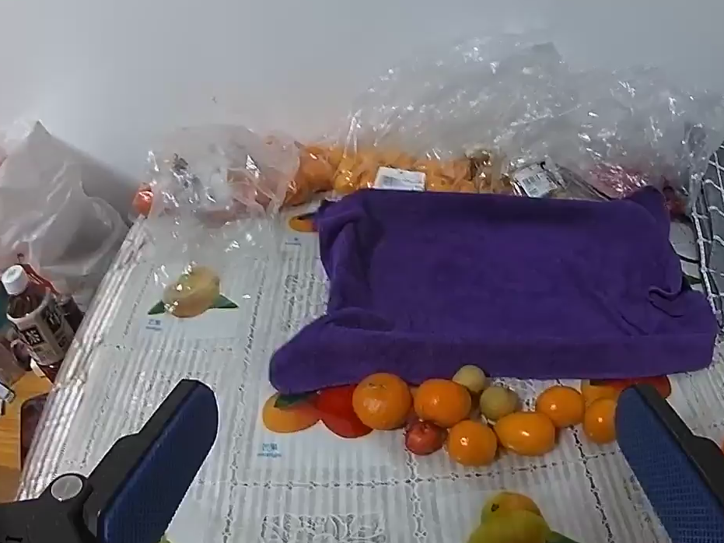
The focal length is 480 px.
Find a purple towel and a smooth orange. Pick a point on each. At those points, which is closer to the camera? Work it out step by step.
Purple towel: at (439, 282), depth ~ 44.7 cm
Smooth orange: at (444, 401), depth ~ 31.1 cm
Comparison: 31.1 < 44.7
Answer: smooth orange
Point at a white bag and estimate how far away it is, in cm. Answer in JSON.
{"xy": [25, 208], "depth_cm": 43.6}
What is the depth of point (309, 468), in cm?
29.5
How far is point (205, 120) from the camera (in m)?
0.592
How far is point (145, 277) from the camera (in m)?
0.433
